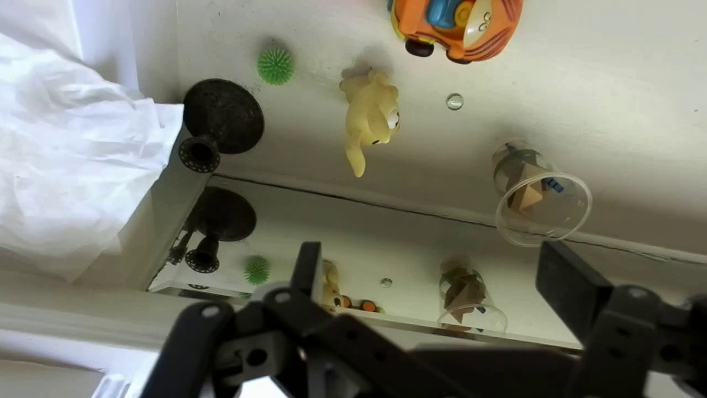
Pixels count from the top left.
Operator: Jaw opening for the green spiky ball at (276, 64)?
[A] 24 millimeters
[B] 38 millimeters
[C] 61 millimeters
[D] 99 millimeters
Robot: [B]
